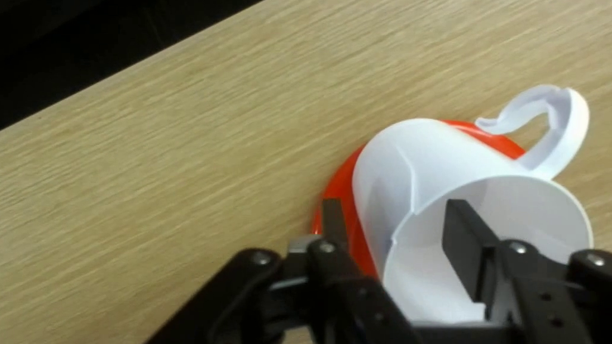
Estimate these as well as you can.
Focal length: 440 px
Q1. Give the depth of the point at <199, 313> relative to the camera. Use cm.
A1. 9.7 centimeters

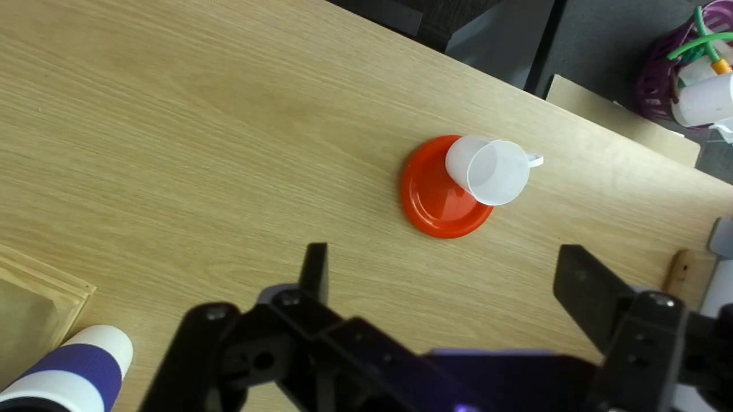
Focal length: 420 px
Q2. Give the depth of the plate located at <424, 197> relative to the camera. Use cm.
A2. 54.3 centimeters

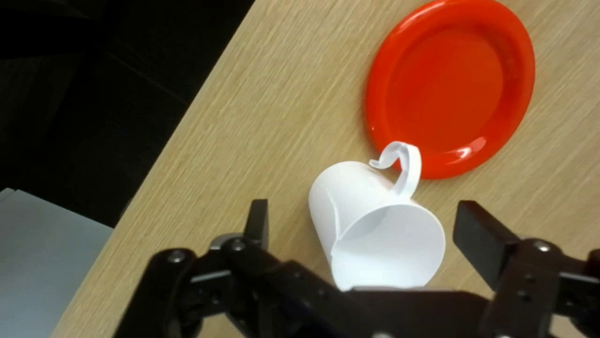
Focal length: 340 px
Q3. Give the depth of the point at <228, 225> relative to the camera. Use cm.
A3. 28.4 centimeters

